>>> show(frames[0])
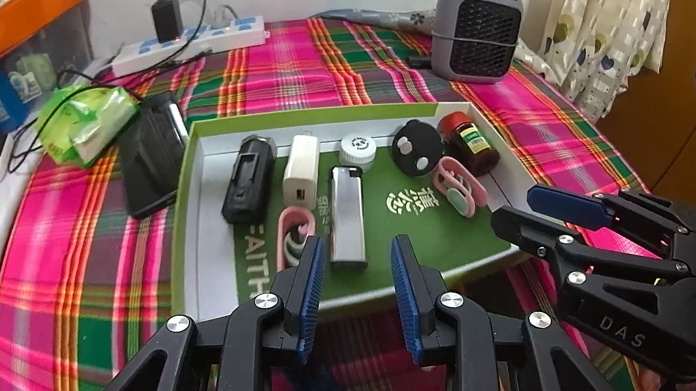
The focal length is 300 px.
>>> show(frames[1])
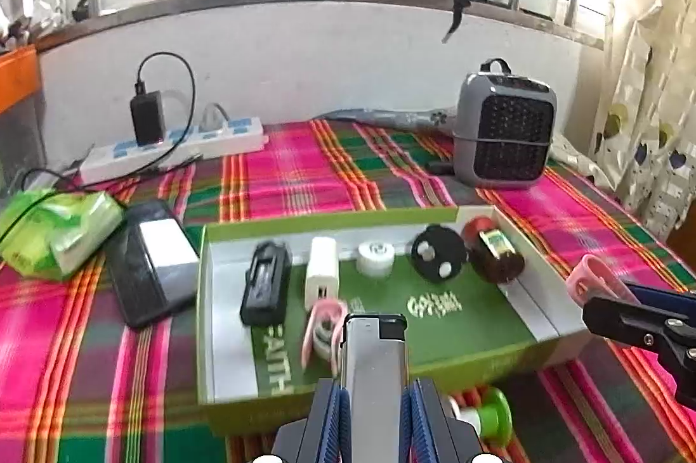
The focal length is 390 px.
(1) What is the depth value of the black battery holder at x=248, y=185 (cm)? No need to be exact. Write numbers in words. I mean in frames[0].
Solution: Eighteen centimetres.
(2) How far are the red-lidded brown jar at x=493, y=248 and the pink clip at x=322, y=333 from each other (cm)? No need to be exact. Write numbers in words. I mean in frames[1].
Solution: Fifteen centimetres.
